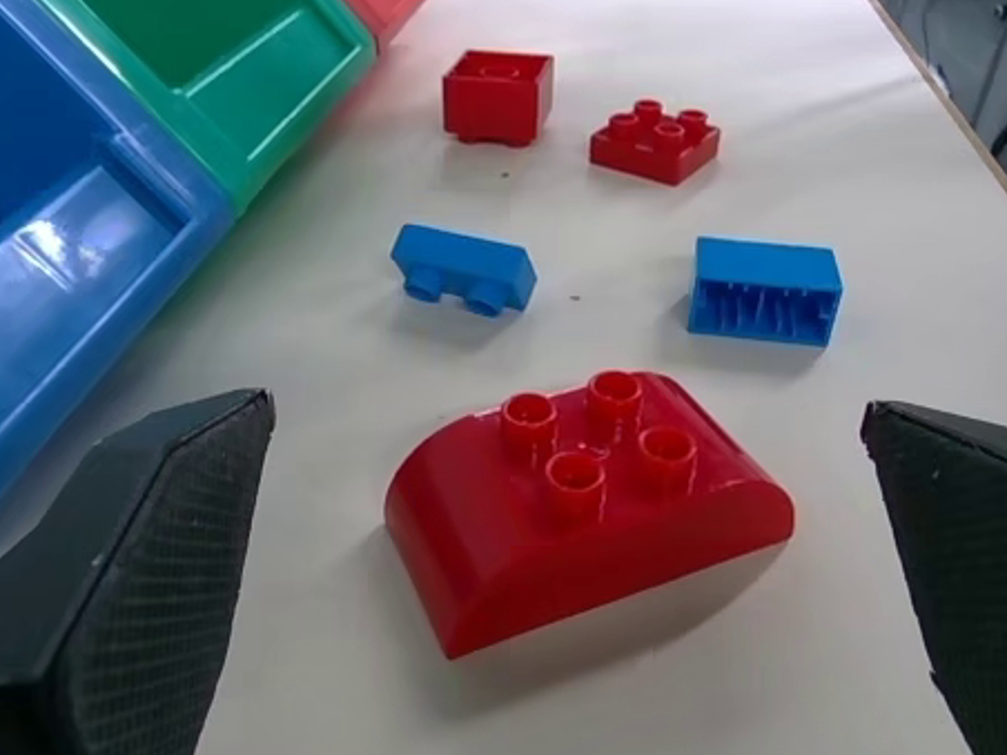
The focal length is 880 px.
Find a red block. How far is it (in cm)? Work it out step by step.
Pixel: (542, 511)
Edge pixels: (401, 557), (732, 439)
Size in the image = √((732 - 401)² + (557 - 439)²) = 351 px
Physical size ≈ 5.9 cm
Distance = focal length · physical size / size in the image = 880 · 5.9 / 351 = 14.8 cm
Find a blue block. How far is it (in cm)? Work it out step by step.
Pixel: (760, 290)
Edge pixels: (695, 284), (839, 299)
Size in the image = √((839 - 695)² + (299 - 284)²) = 145 px
Physical size ≈ 3.2 cm
Distance = focal length · physical size / size in the image = 880 · 3.2 / 145 = 19.4 cm
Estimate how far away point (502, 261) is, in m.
0.210
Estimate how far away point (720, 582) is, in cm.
14.9
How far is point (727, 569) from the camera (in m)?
0.151
